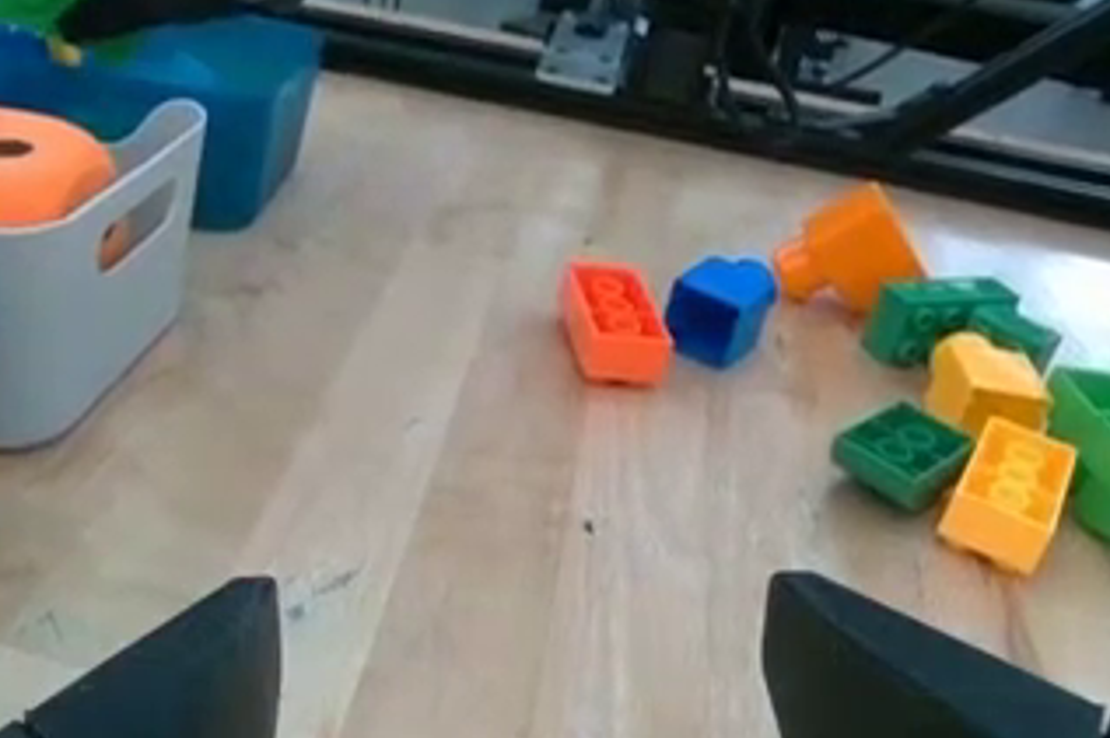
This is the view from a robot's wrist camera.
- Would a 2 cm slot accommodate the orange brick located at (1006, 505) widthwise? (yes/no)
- No
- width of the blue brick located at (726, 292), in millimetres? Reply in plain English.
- The estimated width of the blue brick located at (726, 292) is 41 mm.
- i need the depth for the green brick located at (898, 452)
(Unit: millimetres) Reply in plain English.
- The camera is separated from the green brick located at (898, 452) by 410 mm.
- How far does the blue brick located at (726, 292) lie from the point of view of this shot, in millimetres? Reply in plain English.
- From where the picture was taken, the blue brick located at (726, 292) is about 475 mm away.
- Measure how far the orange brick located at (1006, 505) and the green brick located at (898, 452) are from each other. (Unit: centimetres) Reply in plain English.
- The distance separating the orange brick located at (1006, 505) and the green brick located at (898, 452) is roughly 4.0 cm.
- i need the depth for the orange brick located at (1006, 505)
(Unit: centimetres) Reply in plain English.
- Measured from the camera, the orange brick located at (1006, 505) is 38.5 cm away.
